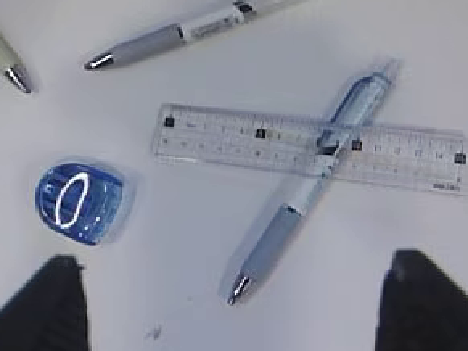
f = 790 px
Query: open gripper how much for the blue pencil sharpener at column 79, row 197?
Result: 4.3 centimetres, roughly.
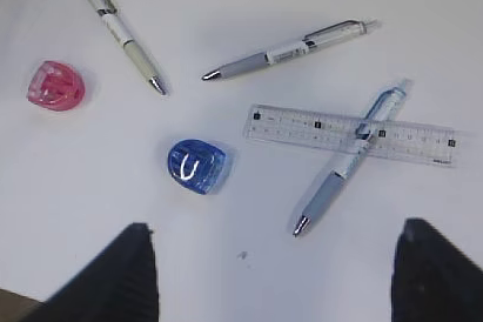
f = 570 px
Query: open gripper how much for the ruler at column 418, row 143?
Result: 2.9 centimetres, roughly.
